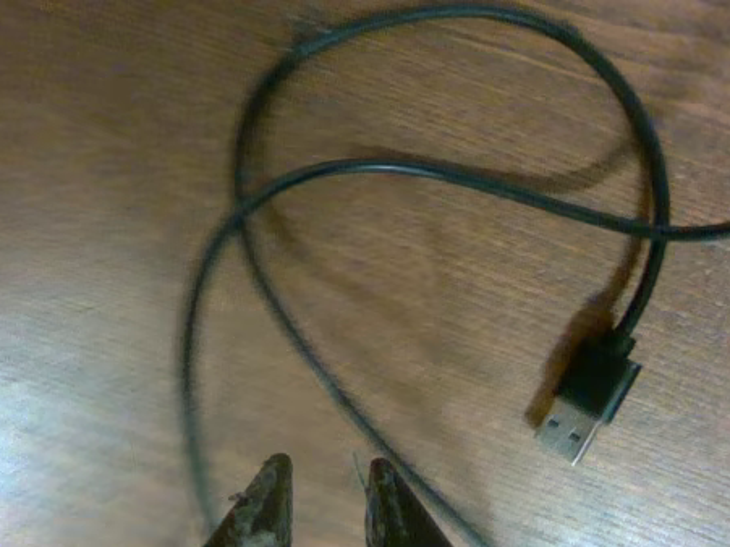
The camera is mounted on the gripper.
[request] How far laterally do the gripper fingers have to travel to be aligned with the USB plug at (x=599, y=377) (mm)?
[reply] right 67 mm
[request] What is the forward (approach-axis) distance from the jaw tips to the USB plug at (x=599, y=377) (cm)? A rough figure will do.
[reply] 4 cm
